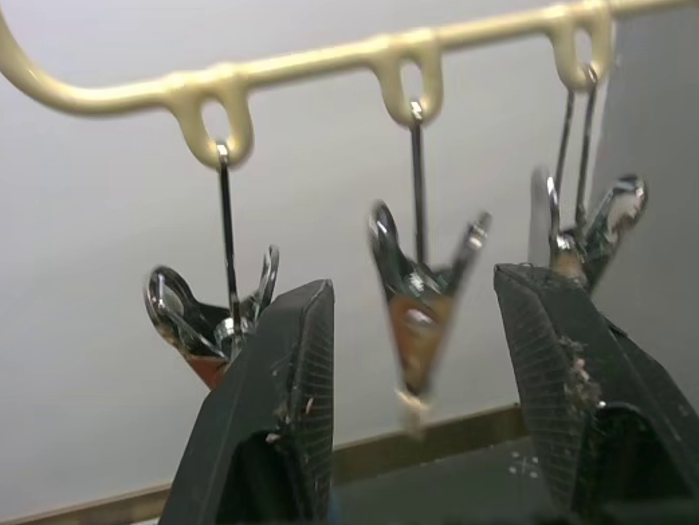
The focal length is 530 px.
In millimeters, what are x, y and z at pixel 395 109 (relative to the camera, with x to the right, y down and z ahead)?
(13, -43, 149)

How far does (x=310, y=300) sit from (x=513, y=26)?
10.6cm

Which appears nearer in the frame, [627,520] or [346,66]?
[627,520]

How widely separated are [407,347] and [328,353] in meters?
0.04

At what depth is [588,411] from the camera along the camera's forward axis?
6.4 cm

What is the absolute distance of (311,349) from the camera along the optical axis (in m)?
0.08

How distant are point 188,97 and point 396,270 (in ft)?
0.23

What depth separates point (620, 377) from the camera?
6.6 cm

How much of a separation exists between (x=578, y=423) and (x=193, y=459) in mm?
49

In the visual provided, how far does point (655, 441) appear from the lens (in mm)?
61

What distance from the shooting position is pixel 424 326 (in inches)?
4.58

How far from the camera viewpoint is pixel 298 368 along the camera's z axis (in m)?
0.07

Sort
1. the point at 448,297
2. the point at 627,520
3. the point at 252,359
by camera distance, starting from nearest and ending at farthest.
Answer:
the point at 627,520 < the point at 252,359 < the point at 448,297

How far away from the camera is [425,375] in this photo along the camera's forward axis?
12.8cm

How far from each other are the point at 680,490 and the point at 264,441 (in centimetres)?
4.9

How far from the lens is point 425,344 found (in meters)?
0.12

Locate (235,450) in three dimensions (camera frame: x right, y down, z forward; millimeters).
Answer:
(-14, 23, 65)

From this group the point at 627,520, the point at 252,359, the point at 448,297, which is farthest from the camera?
the point at 448,297

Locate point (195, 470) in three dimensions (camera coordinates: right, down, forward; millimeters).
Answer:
(-19, 25, 65)

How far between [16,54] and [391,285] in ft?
0.40

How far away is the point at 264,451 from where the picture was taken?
0.217ft

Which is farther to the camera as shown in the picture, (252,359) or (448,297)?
(448,297)
